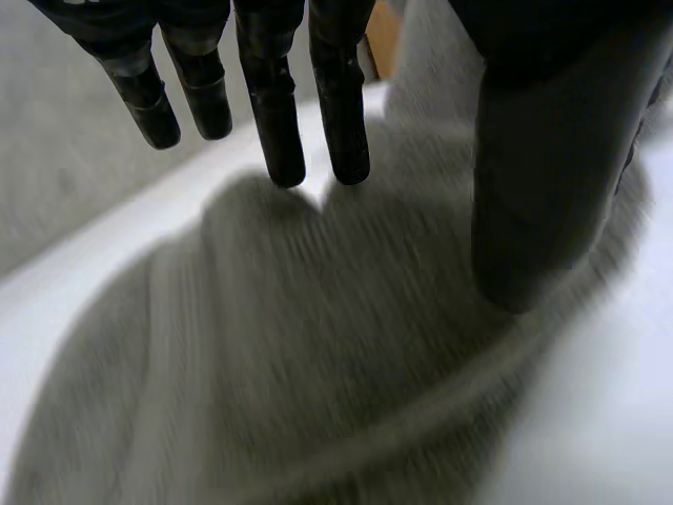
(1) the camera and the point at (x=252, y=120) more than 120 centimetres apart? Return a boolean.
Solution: false
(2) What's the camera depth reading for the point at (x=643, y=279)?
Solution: I'd estimate 16.4 centimetres.
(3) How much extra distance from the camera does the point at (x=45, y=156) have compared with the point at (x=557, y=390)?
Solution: Estimated 46.1 centimetres.
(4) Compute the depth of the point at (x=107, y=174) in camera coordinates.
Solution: About 67.2 centimetres from the camera.
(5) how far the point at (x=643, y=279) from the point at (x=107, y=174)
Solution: It's about 72.7 centimetres.
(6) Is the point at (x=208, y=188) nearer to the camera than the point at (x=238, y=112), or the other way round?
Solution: The point at (x=208, y=188) is closest.
